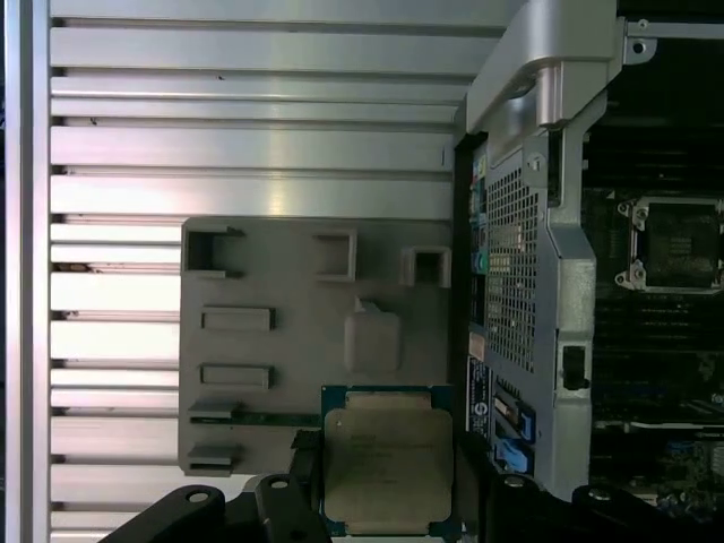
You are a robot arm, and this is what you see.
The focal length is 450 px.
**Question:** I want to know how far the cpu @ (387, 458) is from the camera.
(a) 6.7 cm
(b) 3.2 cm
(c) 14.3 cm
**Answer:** (c) 14.3 cm

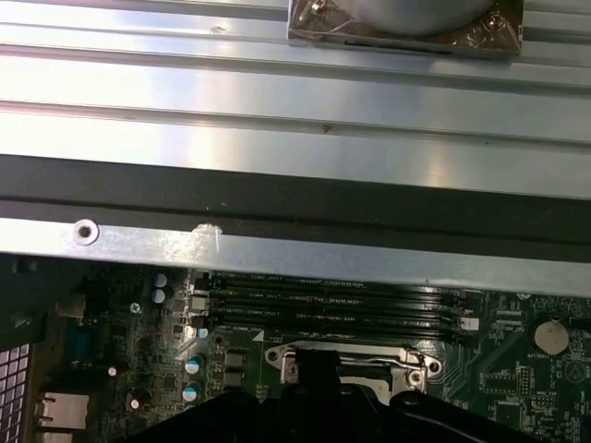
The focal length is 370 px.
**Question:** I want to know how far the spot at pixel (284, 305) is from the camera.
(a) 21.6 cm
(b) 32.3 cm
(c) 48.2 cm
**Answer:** (a) 21.6 cm

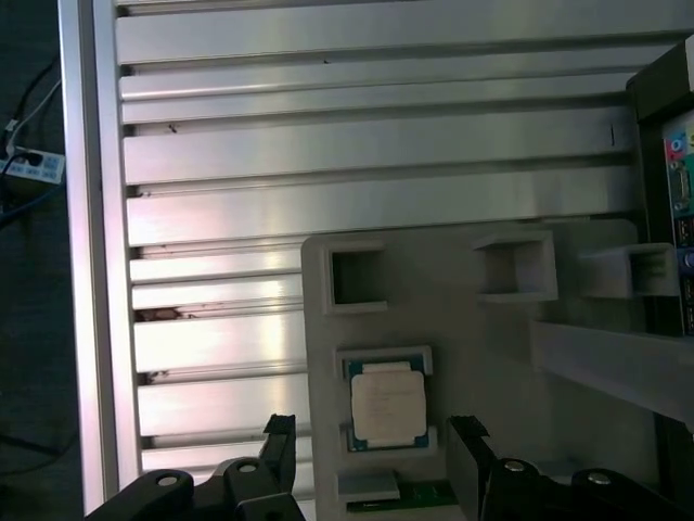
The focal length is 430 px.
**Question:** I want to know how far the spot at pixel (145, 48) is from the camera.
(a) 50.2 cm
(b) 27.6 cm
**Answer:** (b) 27.6 cm

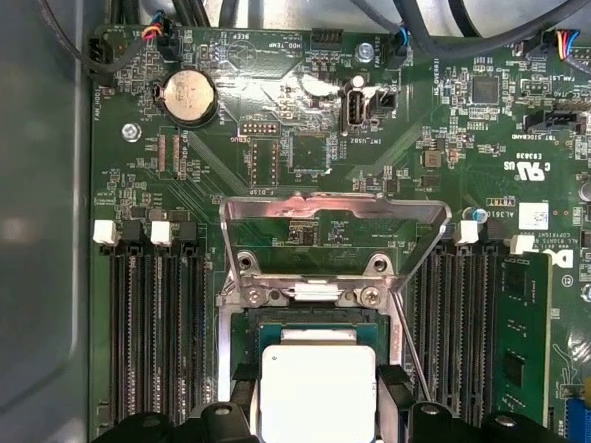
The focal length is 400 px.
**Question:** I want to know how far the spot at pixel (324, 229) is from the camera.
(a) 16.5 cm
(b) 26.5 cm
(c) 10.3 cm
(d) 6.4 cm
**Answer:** (a) 16.5 cm

